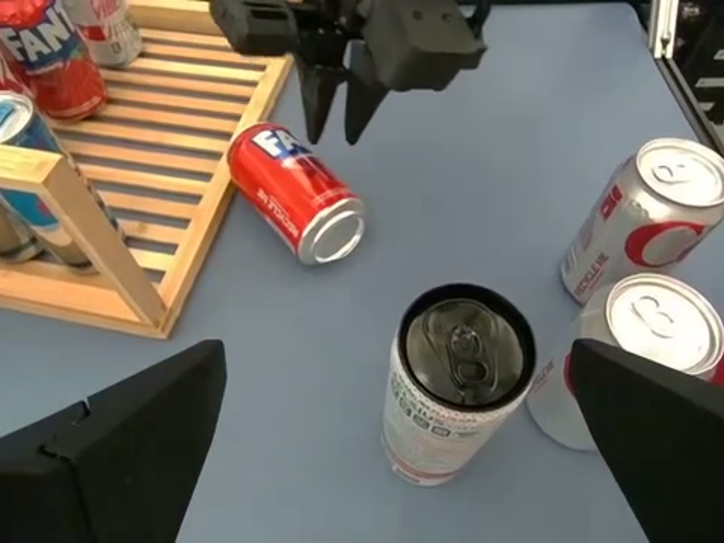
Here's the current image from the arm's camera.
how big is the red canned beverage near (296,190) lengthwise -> ~124 millimeters
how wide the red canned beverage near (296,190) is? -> ~60 millimeters
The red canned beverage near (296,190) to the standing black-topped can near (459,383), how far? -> ~207 millimeters
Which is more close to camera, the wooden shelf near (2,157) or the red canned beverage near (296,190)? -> the wooden shelf
